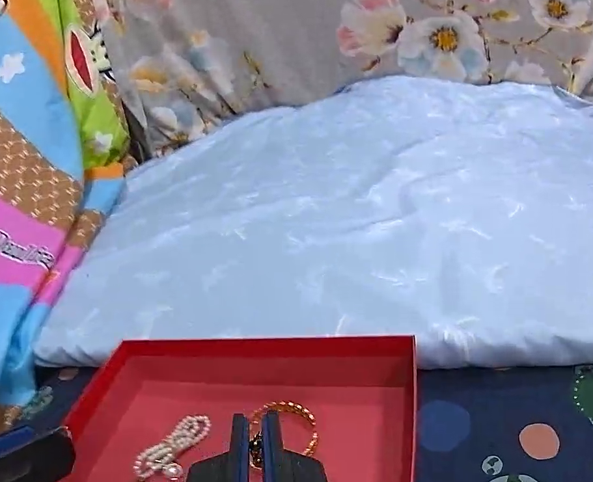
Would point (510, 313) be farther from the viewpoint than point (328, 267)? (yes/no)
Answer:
No.
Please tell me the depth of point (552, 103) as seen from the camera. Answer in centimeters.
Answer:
77.4 cm.
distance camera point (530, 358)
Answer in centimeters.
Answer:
24.8 cm.
